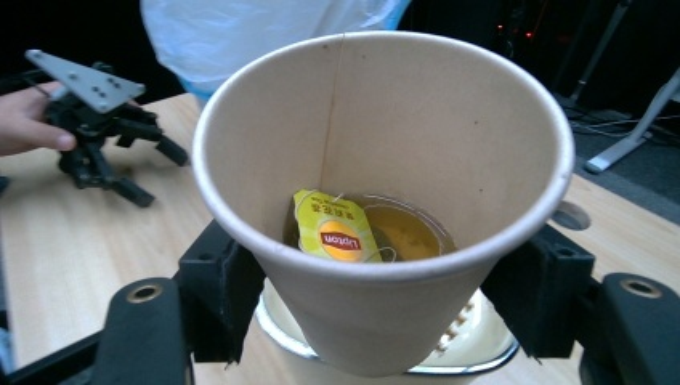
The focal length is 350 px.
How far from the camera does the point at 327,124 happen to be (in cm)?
11.0

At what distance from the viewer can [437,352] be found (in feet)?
0.60

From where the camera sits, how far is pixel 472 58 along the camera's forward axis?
0.08 m

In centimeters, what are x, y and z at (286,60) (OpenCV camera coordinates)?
(-1.3, -3.3, 8.7)

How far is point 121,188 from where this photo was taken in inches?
14.52

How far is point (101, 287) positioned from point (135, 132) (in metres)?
0.19

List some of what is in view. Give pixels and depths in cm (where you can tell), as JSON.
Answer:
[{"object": "cup", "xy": [385, 185], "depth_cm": 13.5}, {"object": "yellow tea bag tag", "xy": [332, 230]}]

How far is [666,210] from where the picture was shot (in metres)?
1.35

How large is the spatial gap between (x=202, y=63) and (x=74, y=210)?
0.24m

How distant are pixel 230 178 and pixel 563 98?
7.750 ft

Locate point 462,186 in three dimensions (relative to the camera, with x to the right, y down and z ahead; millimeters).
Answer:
(36, -2, 100)

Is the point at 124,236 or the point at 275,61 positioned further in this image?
the point at 124,236

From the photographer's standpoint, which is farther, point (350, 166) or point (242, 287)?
point (350, 166)

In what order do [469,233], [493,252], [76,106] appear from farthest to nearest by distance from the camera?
[76,106] → [469,233] → [493,252]

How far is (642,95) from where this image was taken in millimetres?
1757

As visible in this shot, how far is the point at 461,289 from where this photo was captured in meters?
0.06

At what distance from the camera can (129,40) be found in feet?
4.43

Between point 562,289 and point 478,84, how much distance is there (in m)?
0.05
